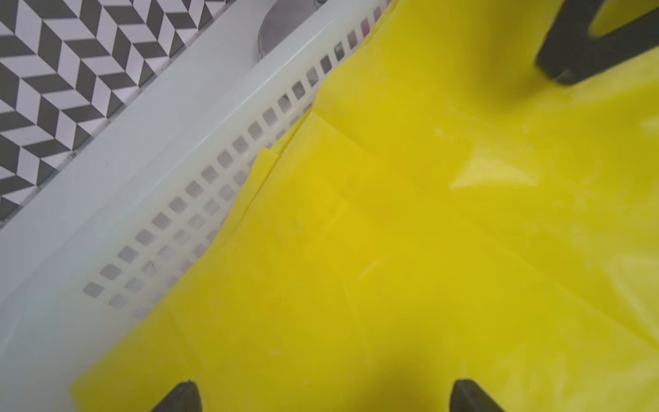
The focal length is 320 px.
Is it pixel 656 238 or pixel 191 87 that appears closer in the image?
pixel 656 238

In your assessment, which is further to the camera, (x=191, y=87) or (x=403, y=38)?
(x=191, y=87)

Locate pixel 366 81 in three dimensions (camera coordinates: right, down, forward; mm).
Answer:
(19, -61, 170)

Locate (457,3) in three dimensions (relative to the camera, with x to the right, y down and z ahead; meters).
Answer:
(0.058, -0.088, 0.154)

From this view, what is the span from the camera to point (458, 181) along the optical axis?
0.15 m

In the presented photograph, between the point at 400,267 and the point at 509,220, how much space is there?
47mm

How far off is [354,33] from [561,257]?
0.499 ft

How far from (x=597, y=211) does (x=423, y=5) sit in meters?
0.11

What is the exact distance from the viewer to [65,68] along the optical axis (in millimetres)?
286

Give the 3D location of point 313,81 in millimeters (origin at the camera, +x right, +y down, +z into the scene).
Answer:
(-10, -70, 191)

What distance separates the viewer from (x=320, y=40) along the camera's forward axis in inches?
7.11

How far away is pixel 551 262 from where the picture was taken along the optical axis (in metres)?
0.13

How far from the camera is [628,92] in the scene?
12.8 cm

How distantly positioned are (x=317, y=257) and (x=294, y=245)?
0.53 inches

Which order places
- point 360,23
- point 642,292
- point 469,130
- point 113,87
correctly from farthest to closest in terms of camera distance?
point 113,87
point 360,23
point 469,130
point 642,292

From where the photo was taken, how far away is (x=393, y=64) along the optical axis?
167 mm

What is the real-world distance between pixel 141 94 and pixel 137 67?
0.096 ft

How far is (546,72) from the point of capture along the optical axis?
12.5cm

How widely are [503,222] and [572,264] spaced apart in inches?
1.00

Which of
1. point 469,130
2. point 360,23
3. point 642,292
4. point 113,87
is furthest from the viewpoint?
point 113,87

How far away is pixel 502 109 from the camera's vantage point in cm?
14.7

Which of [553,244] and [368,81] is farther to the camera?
[368,81]

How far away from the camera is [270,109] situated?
7.06 inches
